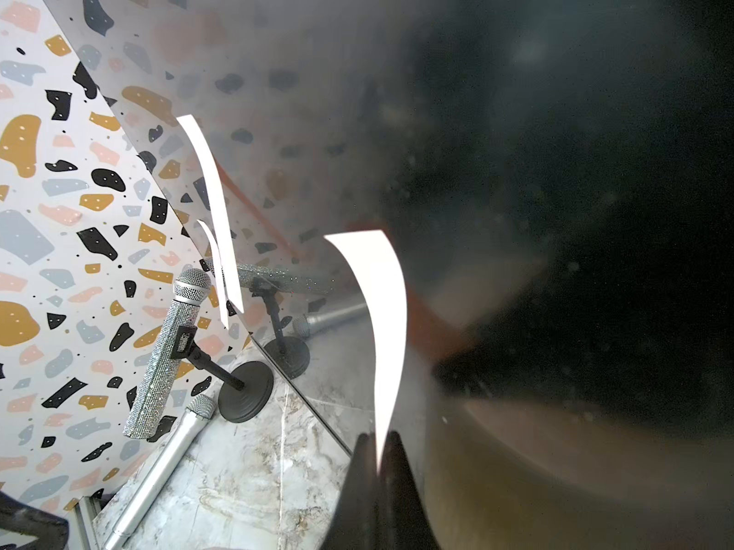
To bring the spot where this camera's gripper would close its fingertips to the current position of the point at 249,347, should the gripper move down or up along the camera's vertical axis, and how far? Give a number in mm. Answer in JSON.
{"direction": "down", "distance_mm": 103}

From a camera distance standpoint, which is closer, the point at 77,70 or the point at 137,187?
the point at 77,70

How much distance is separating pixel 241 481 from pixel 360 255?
583 mm

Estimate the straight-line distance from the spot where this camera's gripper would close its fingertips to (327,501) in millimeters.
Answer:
460

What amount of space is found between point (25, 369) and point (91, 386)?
93mm

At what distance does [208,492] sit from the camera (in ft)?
1.750

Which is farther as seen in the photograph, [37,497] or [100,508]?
[100,508]

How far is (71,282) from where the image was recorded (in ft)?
1.664

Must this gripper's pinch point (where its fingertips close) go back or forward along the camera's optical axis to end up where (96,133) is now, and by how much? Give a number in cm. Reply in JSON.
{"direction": "forward", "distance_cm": 38.0}

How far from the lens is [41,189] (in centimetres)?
45.5

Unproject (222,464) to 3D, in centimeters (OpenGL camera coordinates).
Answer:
(-25.4, -31.1, -55.5)

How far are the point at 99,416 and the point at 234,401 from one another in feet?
0.769

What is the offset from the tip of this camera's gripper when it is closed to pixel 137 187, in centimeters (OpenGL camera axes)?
(-38.7, 18.7, -43.5)

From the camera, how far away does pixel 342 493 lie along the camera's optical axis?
0.230ft

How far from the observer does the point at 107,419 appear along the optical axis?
599 mm

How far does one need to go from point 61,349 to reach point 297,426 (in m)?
0.400

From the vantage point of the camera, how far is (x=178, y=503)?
0.539 m

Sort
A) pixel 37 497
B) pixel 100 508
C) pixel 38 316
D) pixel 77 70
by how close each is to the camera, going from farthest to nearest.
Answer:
pixel 100 508, pixel 37 497, pixel 38 316, pixel 77 70

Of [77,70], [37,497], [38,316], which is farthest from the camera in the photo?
[37,497]

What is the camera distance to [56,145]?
0.452m

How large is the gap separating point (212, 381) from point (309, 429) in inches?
12.14

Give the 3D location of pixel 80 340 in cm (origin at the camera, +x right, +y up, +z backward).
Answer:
(-47.8, -10.3, -53.7)

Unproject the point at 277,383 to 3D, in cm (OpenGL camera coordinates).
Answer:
(-17.5, -20.1, -62.0)

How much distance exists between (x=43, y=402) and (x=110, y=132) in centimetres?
42.1

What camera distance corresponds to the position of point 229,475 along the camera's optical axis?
0.538 m

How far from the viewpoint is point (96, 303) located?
1.759 ft

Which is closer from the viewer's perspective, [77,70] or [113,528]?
[77,70]
